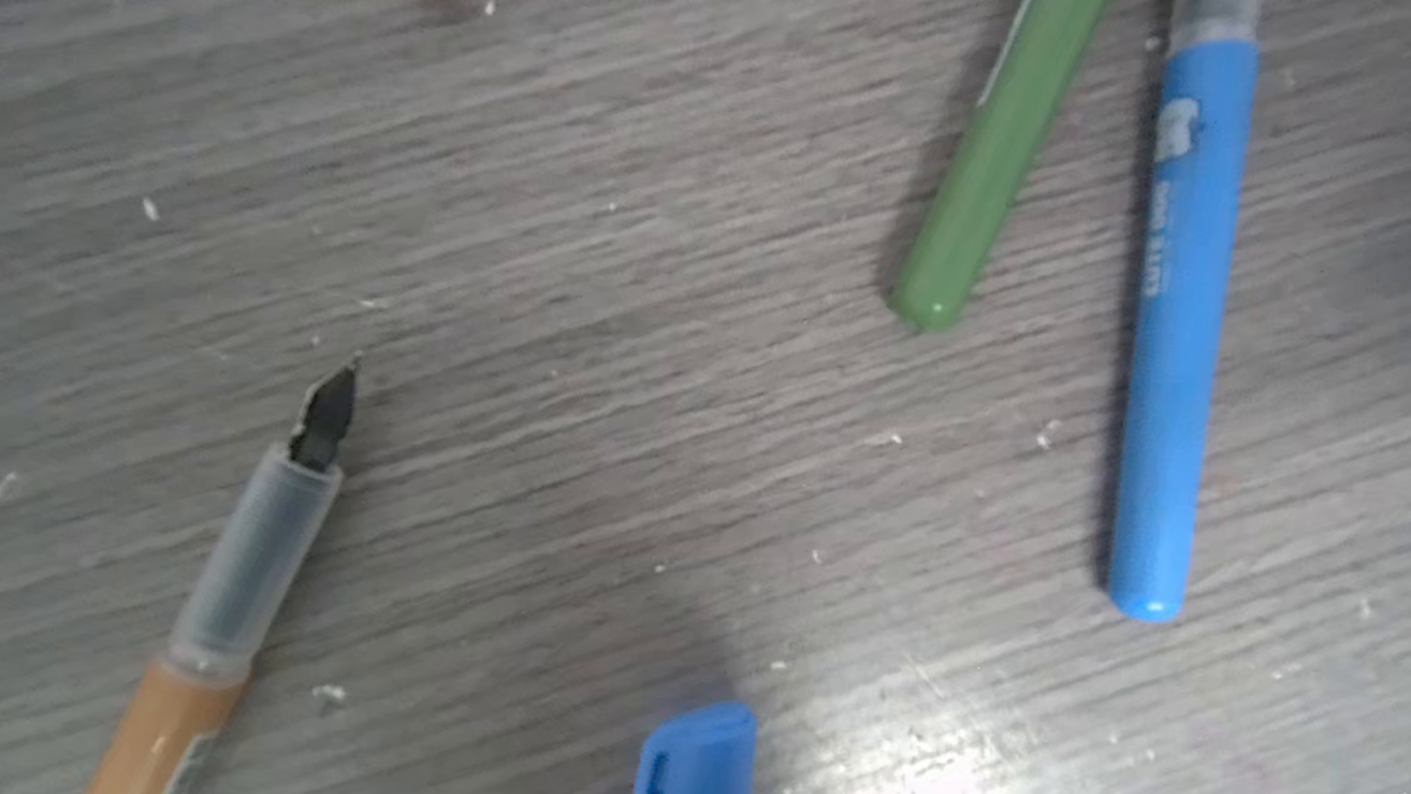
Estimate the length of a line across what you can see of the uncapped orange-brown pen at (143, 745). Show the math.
Real span ≈ 1.2 cm
Endpoints: (115, 730), (191, 772)
Apparent span = √((191 - 115)² + (772 - 730)²) = 87 px
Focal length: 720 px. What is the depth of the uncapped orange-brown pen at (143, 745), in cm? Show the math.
Distance from the camera = focal length · real span / apparent span = 720 · 1.2 / 87 = 9.9 cm
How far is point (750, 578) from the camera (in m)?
0.11
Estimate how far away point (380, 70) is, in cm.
10.2
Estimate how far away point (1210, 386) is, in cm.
10.4
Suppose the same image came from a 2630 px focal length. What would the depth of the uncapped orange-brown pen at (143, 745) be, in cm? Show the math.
Distance from the camera = focal length · real span / apparent span = 2630 · 1.2 / 87 = 36.3 cm
